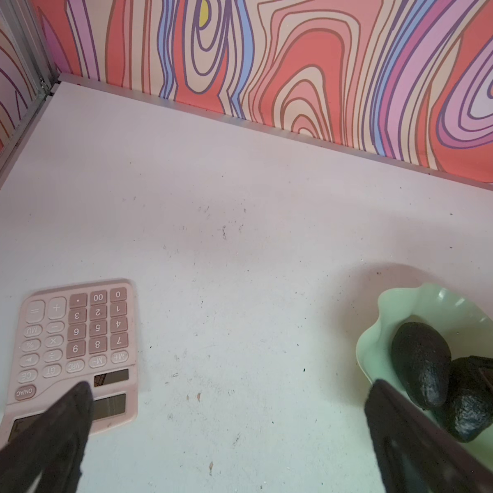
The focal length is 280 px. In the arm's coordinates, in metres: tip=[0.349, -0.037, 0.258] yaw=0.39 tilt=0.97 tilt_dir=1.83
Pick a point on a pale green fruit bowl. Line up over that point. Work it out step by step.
Pale green fruit bowl: at (473, 336)
Going straight down, the gripper lands at: (182, 401)
Gap right in the picture ≈ 0.367 m
Gap up in the picture ≈ 0.067 m
Picture right, in the arm's axes = (cos(yaw), sin(yaw)) = (cos(0.39), sin(0.39)) = (0.925, 0.380)
Picture up, in the arm's axes = (-sin(yaw), cos(yaw)) = (-0.380, 0.925)
Move = gap right × picture right + gap up × picture up = 0.367 × (0.925, 0.380) + 0.067 × (-0.380, 0.925) = (0.314, 0.201) m
Target = tip + move = (0.349, -0.037) + (0.314, 0.201) = (0.663, 0.164) m
Distance to move = √(0.314² + 0.201²) = 0.373 m
Lined up to begin with (within 0.02 m)? 0.373 ≥ 0.02, so no
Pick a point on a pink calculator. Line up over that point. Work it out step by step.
Pink calculator: at (76, 343)
Going straight down, the gripper lands at: (182, 401)
Gap right in the picture ≈ -0.117 m
Gap up in the picture ≈ 0.051 m
Picture right, in the arm's axes = (cos(yaw), sin(yaw)) = (cos(0.39), sin(0.39)) = (0.925, 0.380)
Picture up, in the arm's axes = (-sin(yaw), cos(yaw)) = (-0.380, 0.925)
Move = gap right × picture right + gap up × picture up = -0.117 × (0.925, 0.380) + 0.051 × (-0.380, 0.925) = (-0.128, 0.003) m
Target = tip + move = (0.349, -0.037) + (-0.128, 0.003) = (0.221, -0.034) m
Distance to move = √((-0.128)² + 0.003²) = 0.128 m
Lined up to begin with (within 0.02 m)? 0.128 ≥ 0.02, so no
